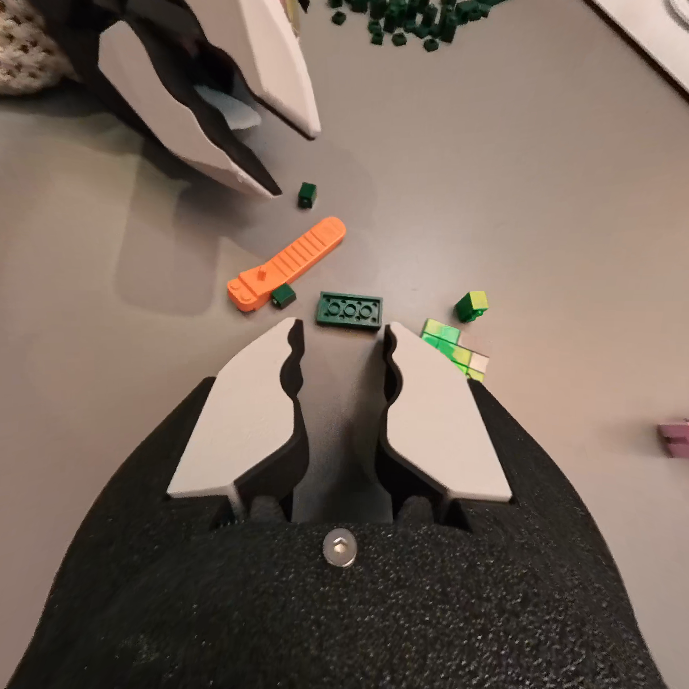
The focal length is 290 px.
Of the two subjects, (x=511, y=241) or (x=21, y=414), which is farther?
(x=511, y=241)

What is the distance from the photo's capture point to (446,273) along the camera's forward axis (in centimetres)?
16.4

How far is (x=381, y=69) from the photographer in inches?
8.01

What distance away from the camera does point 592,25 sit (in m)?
0.224

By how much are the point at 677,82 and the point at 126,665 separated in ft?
1.288

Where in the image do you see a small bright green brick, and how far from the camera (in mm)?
(471, 306), 142 mm

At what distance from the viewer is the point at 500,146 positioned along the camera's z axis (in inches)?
7.45

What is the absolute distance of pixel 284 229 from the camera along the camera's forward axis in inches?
6.57

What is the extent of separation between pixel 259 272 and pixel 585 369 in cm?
17.4

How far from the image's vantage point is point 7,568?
0.388 feet

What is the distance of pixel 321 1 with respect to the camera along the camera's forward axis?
0.720ft

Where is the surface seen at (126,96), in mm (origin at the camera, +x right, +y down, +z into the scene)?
(-96, -109, 128)

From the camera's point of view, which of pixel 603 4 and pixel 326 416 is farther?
pixel 603 4

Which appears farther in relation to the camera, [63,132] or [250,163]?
[63,132]

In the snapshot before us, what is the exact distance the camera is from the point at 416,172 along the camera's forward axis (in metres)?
0.181

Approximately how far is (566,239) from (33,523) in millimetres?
300

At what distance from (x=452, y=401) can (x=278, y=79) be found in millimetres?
122

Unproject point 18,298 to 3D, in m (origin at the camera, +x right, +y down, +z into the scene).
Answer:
(-0.167, -0.024, 0.149)

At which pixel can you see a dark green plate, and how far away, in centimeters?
(349, 311), 15.0 centimeters

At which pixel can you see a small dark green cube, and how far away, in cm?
(283,295), 14.7 cm

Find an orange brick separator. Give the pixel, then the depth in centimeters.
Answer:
[285, 269], 15.3 centimeters
